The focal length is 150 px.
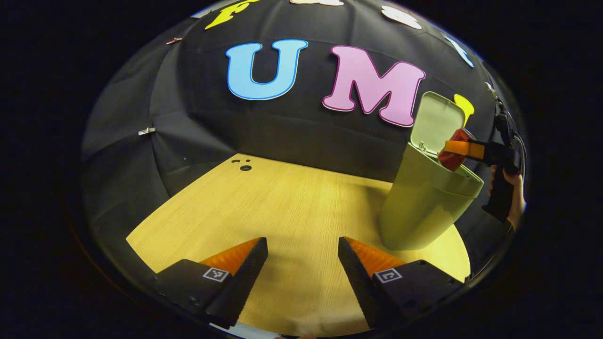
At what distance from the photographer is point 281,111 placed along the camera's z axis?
534mm

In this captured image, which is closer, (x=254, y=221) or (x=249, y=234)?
(x=249, y=234)

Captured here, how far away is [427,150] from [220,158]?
89.6cm

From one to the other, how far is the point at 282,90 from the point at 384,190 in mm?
637

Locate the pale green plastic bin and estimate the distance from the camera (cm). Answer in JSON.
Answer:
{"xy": [424, 203], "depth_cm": 21.1}

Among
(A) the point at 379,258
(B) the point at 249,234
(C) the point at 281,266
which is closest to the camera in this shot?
(A) the point at 379,258

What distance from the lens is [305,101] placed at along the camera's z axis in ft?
1.62

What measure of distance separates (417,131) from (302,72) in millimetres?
435

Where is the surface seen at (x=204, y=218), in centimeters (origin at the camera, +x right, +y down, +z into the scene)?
(-28.2, 14.6, 35.6)

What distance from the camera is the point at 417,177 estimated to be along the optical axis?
241 millimetres

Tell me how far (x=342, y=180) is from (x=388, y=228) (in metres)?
0.35

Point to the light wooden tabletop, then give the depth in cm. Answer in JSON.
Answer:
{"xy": [282, 207], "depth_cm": 46.4}

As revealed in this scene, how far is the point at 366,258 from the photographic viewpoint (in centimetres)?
9.9

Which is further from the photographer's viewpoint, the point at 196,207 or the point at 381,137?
the point at 381,137

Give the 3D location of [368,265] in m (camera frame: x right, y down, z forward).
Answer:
(0.051, 0.080, 0.087)

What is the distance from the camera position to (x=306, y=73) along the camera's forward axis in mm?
422

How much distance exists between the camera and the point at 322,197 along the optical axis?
1.744 feet

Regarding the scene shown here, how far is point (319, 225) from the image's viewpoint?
40.9cm

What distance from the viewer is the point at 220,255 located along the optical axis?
98 mm
